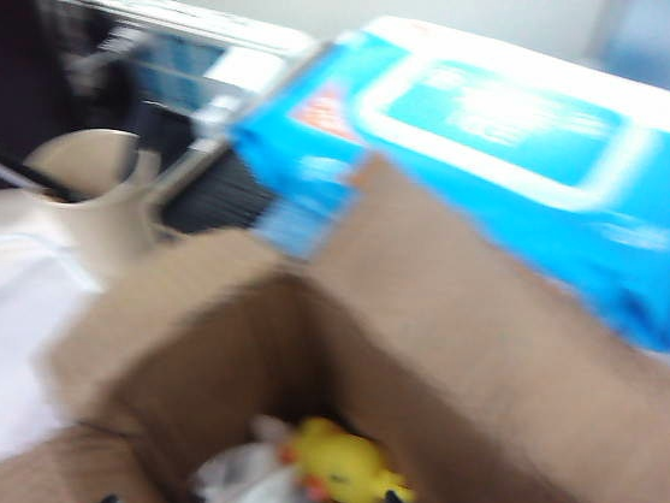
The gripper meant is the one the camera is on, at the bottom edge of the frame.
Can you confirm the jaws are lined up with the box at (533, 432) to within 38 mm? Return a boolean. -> false
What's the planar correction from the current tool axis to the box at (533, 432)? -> 0.074 m right, then 0.040 m down
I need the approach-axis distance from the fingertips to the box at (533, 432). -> 0.055 m
